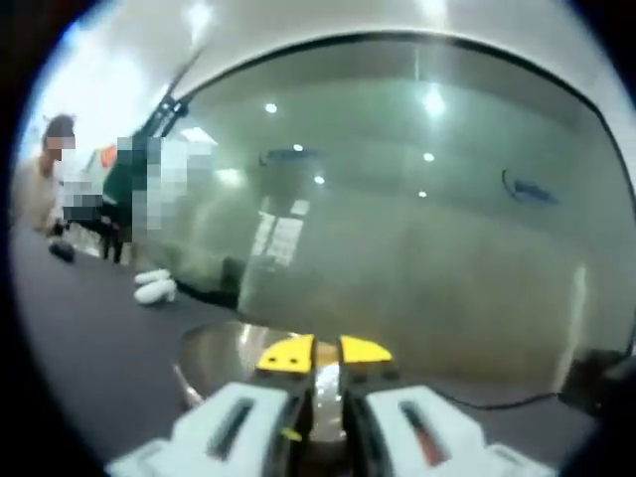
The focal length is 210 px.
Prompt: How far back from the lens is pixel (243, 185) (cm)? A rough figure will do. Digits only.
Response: 71

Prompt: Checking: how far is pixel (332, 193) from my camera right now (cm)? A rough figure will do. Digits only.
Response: 58

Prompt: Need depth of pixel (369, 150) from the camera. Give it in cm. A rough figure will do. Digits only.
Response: 57

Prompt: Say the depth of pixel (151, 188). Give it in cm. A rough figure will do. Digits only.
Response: 112

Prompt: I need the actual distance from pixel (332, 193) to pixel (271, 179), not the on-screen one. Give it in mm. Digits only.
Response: 235

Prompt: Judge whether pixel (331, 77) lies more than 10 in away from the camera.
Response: Yes.

